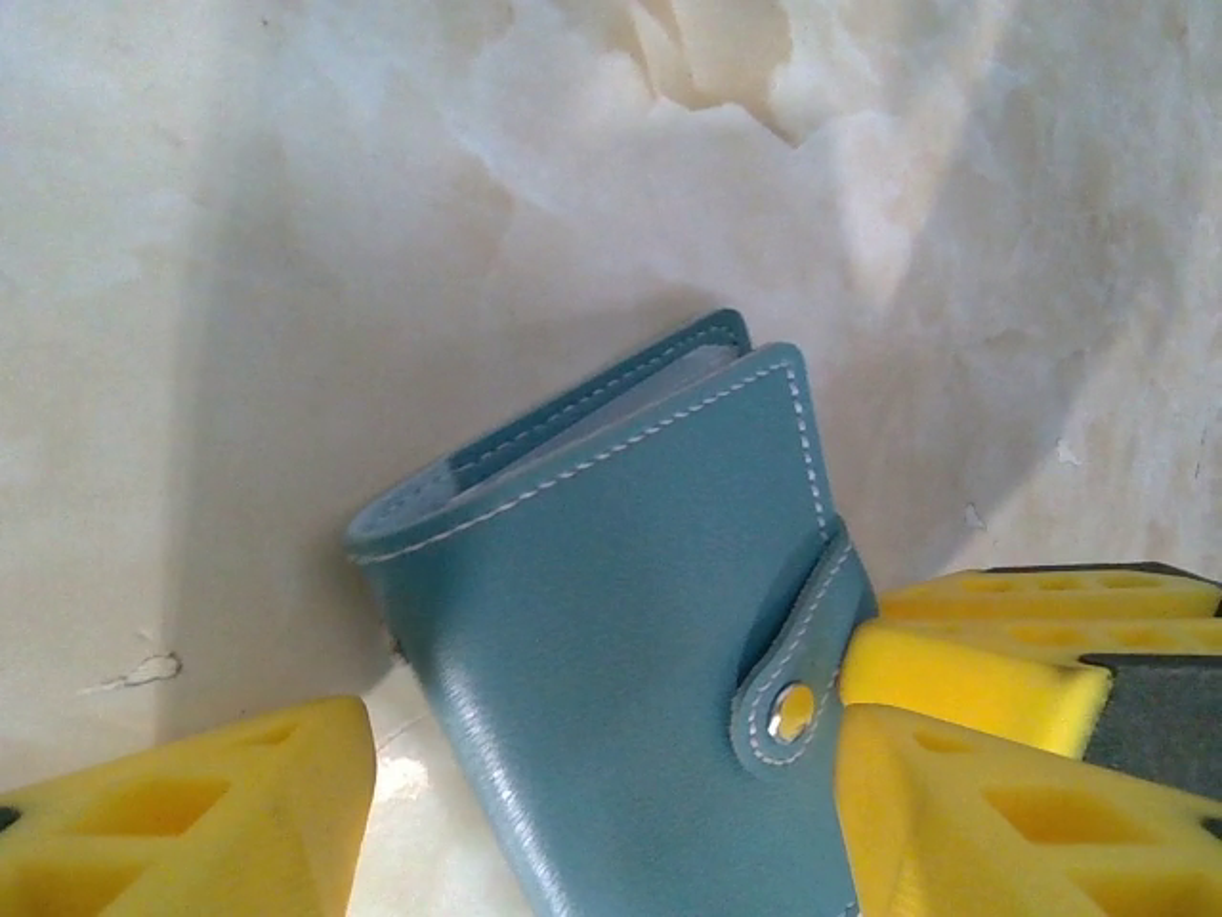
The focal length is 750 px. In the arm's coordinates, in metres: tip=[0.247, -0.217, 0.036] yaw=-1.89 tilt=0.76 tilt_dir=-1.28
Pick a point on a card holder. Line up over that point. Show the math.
Card holder: at (621, 587)
Where the gripper would land: (590, 731)
Error right in the image: about 0.004 m
Error up in the image: about 0.018 m
Image right, in the arm's axes = (cos(yaw), sin(yaw)) = (cos(-1.89), sin(-1.89)) = (-0.314, -0.949)
Image up, in the arm's axes = (-sin(yaw), cos(yaw)) = (0.949, -0.314)
Move = error right * image right + error up * image up = 0.004 * (-0.314, -0.949) + 0.018 * (0.949, -0.314) = (0.016, -0.009) m
Target = tip + move = (0.247, -0.217) + (0.016, -0.009) = (0.263, -0.226) m
Length of the move = sqrt(0.016^2 + (-0.009)^2) = 0.018 m
Lined up already (within 0.02 m)? 0.018 < 0.02, so yes
